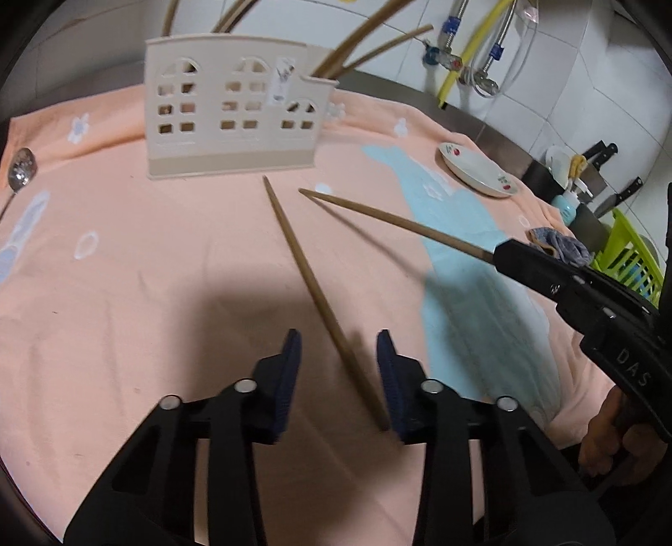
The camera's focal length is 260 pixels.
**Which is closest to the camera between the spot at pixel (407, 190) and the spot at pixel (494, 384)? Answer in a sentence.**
It's the spot at pixel (494, 384).

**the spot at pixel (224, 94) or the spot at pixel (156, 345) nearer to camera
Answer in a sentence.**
Pretty sure it's the spot at pixel (156, 345).

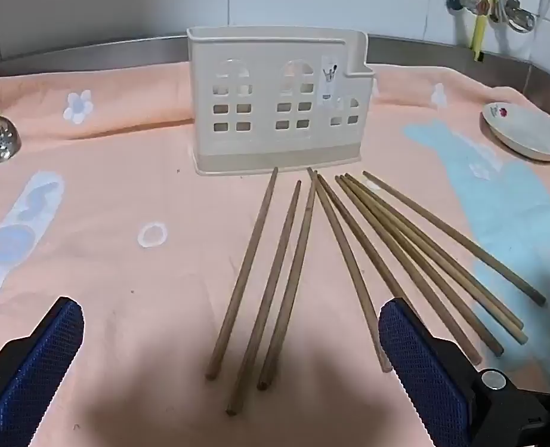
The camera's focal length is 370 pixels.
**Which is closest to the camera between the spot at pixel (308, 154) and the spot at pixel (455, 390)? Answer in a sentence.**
It's the spot at pixel (455, 390).

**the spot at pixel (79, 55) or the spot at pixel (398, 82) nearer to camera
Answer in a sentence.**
Pretty sure it's the spot at pixel (79, 55).

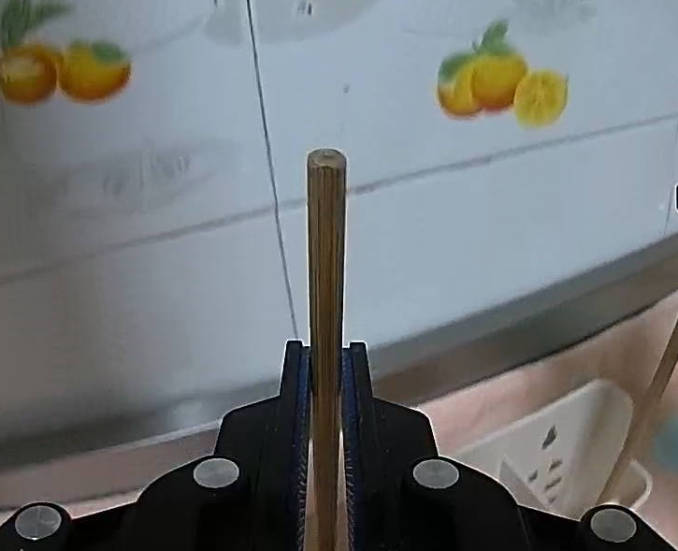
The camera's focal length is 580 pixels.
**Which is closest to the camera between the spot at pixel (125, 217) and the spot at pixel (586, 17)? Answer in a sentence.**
It's the spot at pixel (125, 217).

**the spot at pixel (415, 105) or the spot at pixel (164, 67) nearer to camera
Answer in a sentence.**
Pretty sure it's the spot at pixel (164, 67).

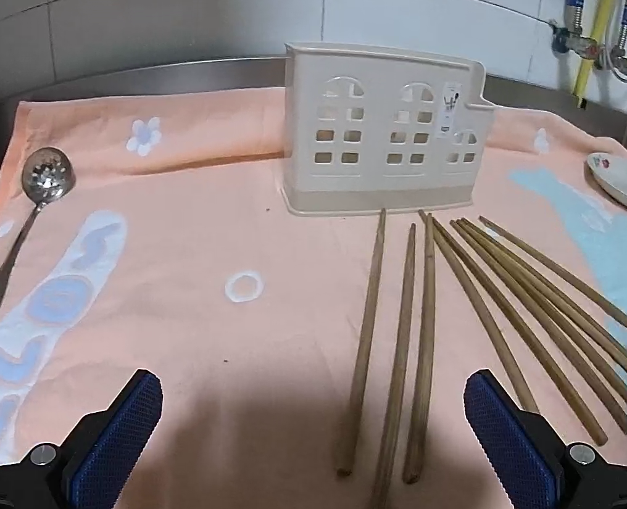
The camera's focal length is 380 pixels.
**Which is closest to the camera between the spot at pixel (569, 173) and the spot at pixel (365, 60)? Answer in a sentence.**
It's the spot at pixel (365, 60).

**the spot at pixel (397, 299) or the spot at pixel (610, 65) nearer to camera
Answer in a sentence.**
Pretty sure it's the spot at pixel (397, 299).

